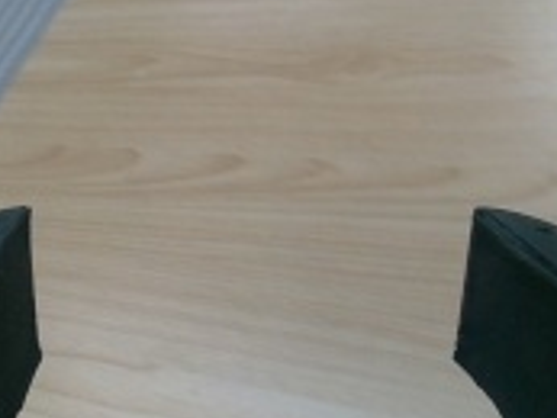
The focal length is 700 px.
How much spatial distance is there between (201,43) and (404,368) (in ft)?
0.647

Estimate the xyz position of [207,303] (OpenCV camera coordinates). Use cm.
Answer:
(-2.6, 3.4, 24.9)

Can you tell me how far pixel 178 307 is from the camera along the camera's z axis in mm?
251

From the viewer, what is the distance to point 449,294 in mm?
232

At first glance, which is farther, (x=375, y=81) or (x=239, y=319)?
(x=375, y=81)

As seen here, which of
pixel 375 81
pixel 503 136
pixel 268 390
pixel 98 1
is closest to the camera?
pixel 268 390

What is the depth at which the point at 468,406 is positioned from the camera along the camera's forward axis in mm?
208

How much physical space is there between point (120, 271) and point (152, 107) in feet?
0.300

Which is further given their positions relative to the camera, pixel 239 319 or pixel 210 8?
pixel 210 8

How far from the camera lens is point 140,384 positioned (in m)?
0.235

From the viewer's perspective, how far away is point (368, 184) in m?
0.267

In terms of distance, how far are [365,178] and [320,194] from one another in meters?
0.018

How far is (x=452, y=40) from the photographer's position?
0.306m

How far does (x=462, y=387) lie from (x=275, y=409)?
0.183 feet

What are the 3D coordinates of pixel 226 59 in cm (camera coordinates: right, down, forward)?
(-2.5, -7.1, 33.3)

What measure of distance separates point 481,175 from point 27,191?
0.192 meters

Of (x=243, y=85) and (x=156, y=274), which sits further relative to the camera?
(x=243, y=85)

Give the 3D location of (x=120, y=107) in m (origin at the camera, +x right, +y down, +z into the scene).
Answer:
(-0.076, -0.049, 0.330)

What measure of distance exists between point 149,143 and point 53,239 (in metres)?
0.061

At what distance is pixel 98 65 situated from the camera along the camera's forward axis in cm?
35.5

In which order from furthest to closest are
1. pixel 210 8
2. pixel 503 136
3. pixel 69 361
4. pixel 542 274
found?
pixel 210 8, pixel 503 136, pixel 69 361, pixel 542 274

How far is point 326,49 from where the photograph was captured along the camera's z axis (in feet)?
1.051

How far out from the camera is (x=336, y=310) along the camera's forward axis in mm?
237
